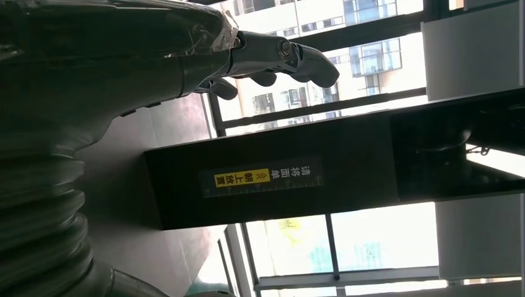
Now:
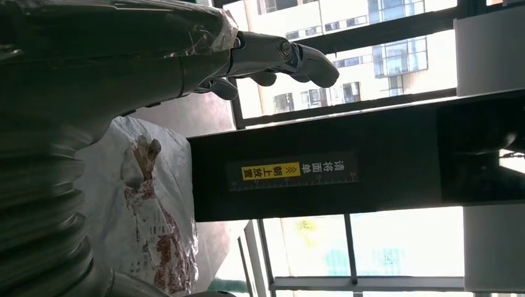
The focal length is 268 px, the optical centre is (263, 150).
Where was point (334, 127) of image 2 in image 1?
[300, 135]
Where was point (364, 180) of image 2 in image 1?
[329, 184]
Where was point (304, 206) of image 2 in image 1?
[274, 210]
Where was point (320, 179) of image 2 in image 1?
[288, 184]
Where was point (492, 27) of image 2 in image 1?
[456, 30]
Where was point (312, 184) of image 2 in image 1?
[281, 189]
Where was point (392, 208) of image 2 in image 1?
[355, 208]
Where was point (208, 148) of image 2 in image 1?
[181, 157]
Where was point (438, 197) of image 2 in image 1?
[395, 197]
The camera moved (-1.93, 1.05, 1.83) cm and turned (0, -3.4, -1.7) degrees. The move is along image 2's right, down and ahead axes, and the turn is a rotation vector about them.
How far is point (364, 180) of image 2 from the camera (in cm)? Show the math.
In image 1: (329, 184)
Lens distortion: small
Corrected for the turn = (329, 184) rotated by (0, 3.4, 1.7) degrees = (345, 187)
Disparity in x = 345 - 364 = -19 px
Pixels from centre = 345 - 263 = 82 px
Depth = (focal length * move right - pixels from centre * move ahead) / disparity = (268 * (-1.93) - 82 * 1.83) / (-19) = (-517.24 - 150.06) / (-19) = -667.3 / (-19) = 35.1 cm
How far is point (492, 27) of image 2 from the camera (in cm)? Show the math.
In image 1: (456, 30)
Lens distortion: small
Corrected for the turn = (456, 30) rotated by (0, 3.4, 1.7) degrees = (485, 31)
Disparity in x = 485 - 492 = -7 px, too small to triangulate
Depth ≈ 138.4 cm
